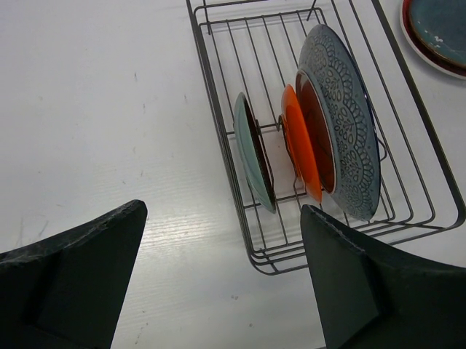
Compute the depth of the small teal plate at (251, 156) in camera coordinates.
28.4 centimeters.

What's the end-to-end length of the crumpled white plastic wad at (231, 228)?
Crumpled white plastic wad not found.

